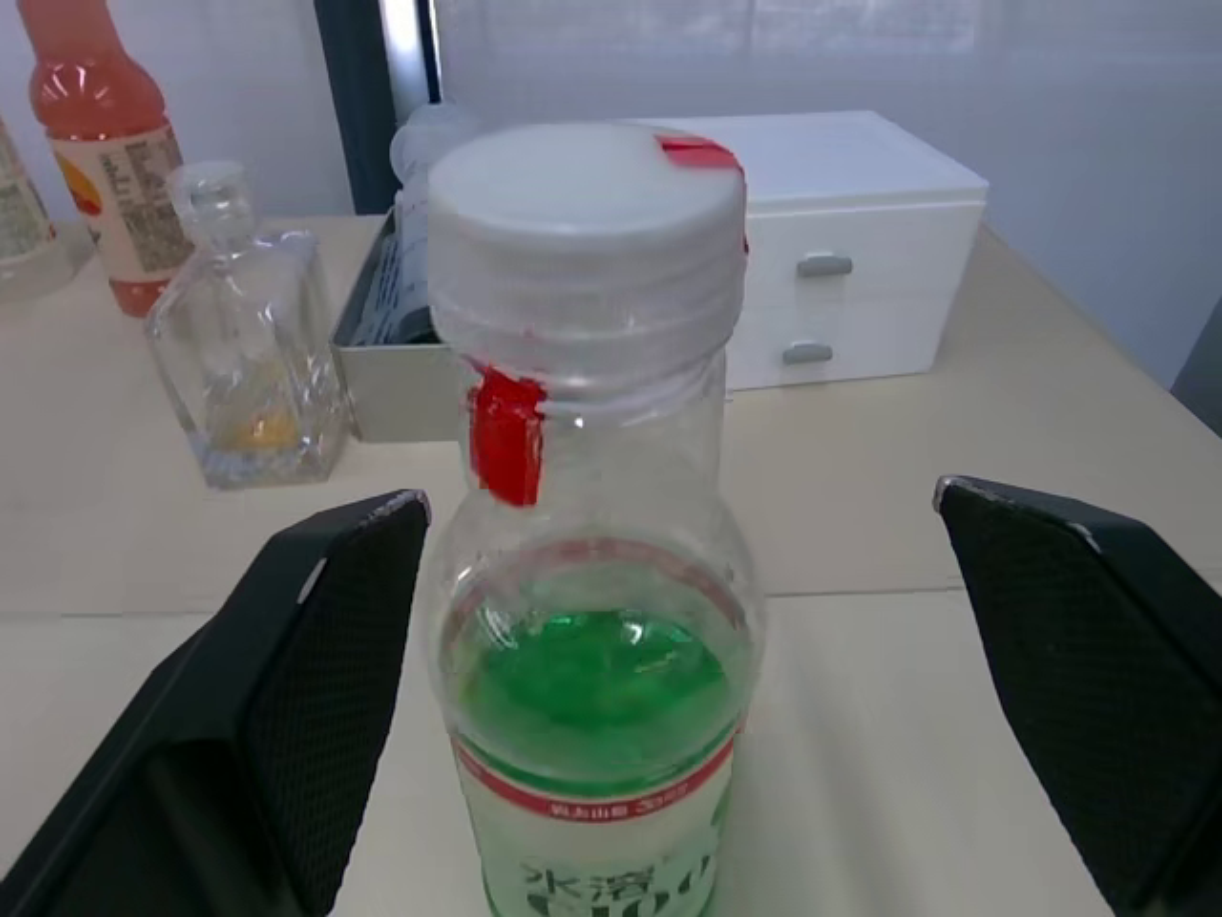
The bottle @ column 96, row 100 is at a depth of 0.394 m.
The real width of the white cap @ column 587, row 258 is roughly 0.033 m.
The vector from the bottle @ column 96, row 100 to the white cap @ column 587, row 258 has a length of 0.454 m.
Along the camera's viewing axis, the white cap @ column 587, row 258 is 0.070 m out.
